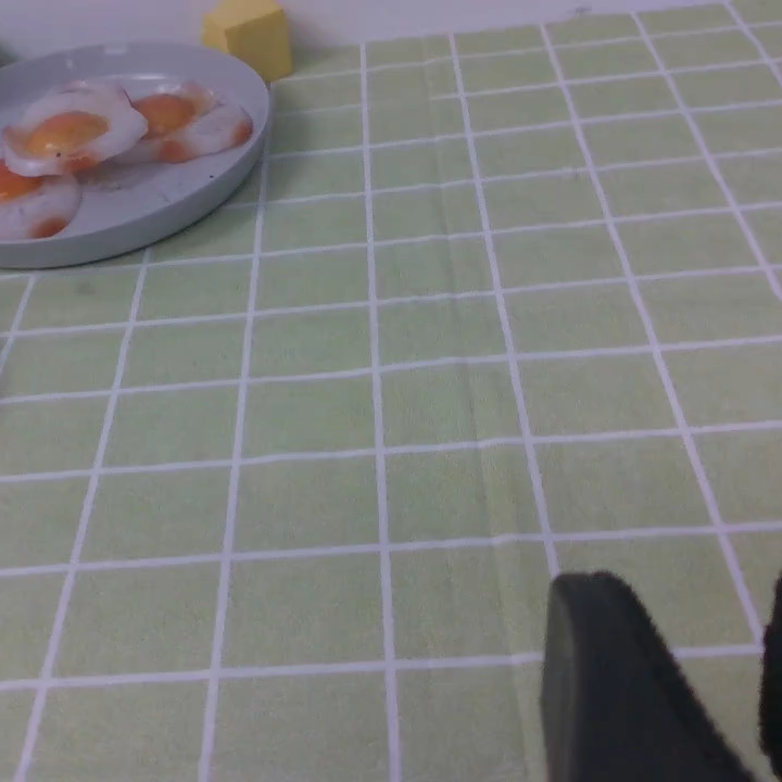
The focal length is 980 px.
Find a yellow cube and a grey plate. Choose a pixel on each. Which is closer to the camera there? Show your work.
Yellow cube: pixel (232, 36), depth ≈ 51.6 cm
Grey plate: pixel (165, 197), depth ≈ 46.0 cm
Depths: 46.0 < 51.6
Closer to the camera: grey plate
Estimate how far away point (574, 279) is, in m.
0.381
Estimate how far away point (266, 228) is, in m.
0.434
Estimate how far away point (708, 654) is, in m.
0.260
